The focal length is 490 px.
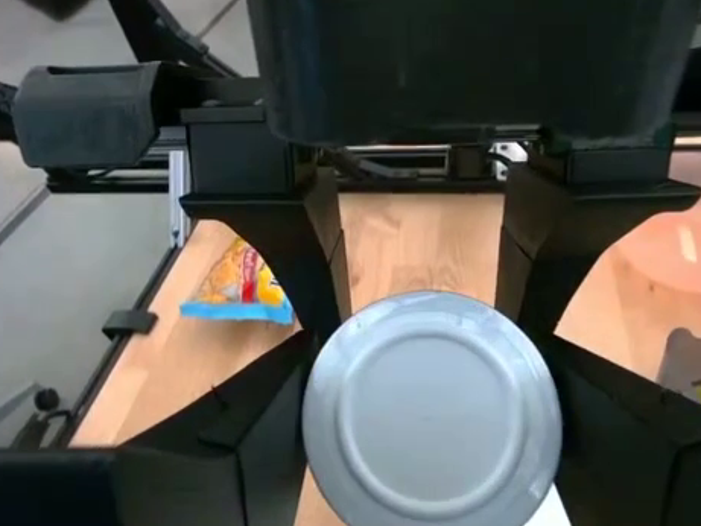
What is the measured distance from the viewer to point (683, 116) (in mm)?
98

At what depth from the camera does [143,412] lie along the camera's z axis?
483mm

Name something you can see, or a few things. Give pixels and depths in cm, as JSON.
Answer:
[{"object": "lid", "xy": [431, 411], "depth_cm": 8.3}]

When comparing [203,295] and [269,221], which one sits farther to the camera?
[203,295]

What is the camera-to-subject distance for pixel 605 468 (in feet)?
0.23

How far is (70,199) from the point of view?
2279 millimetres

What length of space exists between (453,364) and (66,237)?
233.9 centimetres

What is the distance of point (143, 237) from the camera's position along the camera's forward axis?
6.578 ft

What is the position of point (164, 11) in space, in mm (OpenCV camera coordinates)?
(-205, -278, 548)

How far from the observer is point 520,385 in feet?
0.27

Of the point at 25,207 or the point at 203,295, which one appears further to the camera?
the point at 25,207

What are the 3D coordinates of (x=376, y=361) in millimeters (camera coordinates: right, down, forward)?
(5, 17, 87)

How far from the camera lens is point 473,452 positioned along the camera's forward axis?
0.264 feet

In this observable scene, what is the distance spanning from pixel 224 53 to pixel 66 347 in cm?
214.8

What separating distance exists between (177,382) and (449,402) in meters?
0.47

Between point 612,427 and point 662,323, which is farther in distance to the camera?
point 662,323

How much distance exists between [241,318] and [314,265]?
394mm

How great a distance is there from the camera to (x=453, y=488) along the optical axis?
7.9 cm
